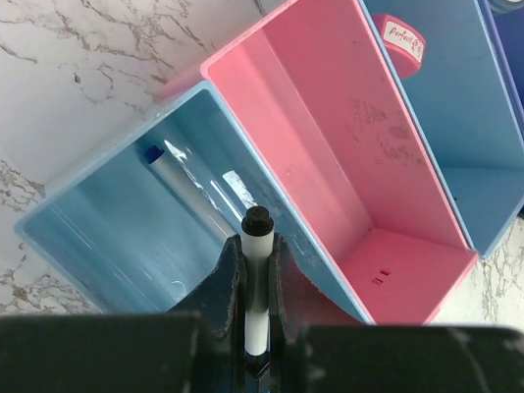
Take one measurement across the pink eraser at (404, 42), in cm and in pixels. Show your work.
Physical size ≈ 3.1 cm
Opposite edges: (391, 15), (417, 69)
Apparent size = √((417 − 391)² + (69 − 15)²) = 60 px
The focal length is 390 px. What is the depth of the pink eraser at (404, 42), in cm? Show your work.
Distance from the camera = focal length × physical size / apparent size = 390 × 3.1 / 60 = 20.1 cm
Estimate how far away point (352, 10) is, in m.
0.155
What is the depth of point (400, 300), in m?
0.213
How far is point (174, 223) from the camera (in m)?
0.198
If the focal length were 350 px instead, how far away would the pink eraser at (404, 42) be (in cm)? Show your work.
Distance from the camera = focal length × physical size / apparent size = 350 × 3.1 / 60 = 18.1 cm
